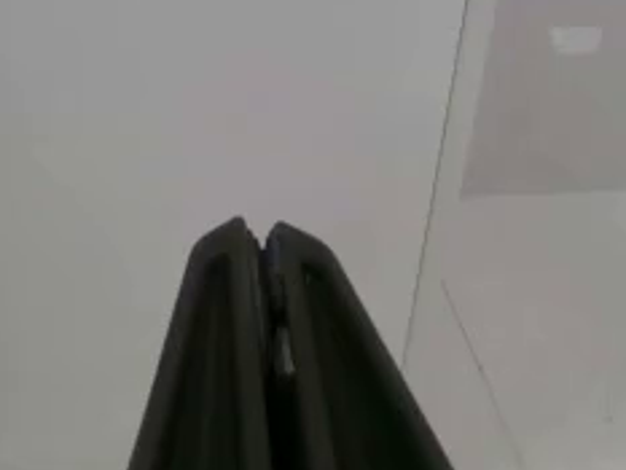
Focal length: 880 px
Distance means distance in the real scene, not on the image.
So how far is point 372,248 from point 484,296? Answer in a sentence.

I get 491 millimeters.

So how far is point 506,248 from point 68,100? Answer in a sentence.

I get 741 millimeters.

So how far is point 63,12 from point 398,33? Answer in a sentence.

I get 189 millimeters.

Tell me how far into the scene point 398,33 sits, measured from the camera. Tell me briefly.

512 millimeters from the camera.

